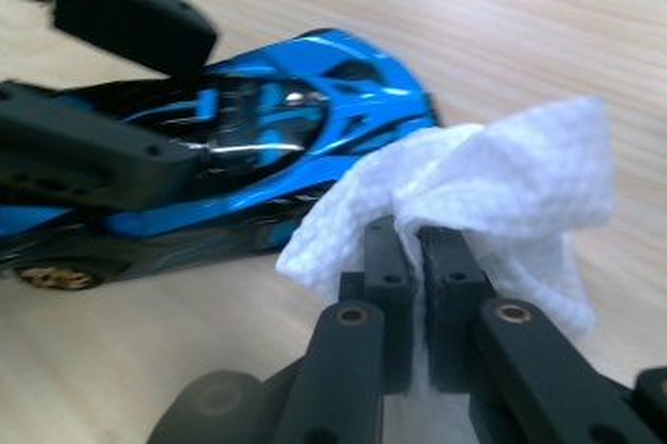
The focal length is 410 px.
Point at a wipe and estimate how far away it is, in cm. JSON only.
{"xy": [506, 181], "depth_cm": 7.1}
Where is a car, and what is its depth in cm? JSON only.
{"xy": [288, 110], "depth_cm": 11.9}
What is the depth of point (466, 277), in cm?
6.6
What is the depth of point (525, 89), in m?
0.137
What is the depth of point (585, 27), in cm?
14.4
